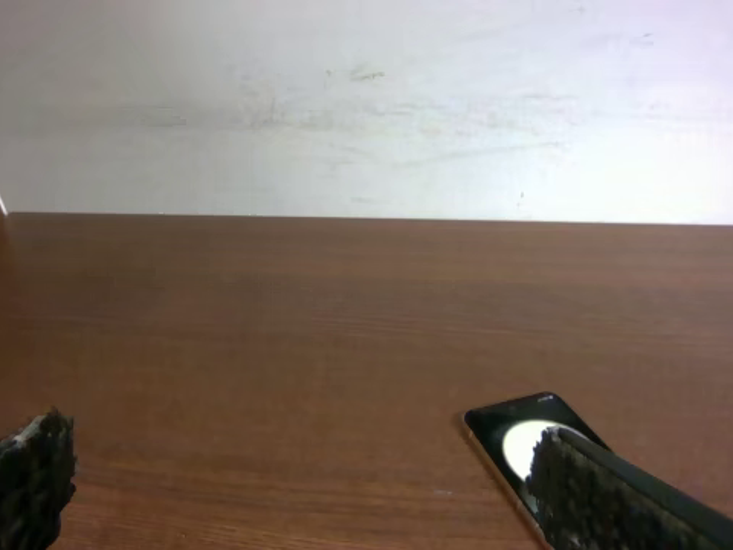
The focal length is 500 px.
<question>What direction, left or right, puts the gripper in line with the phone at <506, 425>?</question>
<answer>My answer: right.</answer>
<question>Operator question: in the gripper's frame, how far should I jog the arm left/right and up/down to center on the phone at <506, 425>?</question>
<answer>It's 0.126m right and 0.156m down in the gripper's frame.</answer>
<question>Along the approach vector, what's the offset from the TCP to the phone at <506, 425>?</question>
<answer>0.175m from the fingertips.</answer>
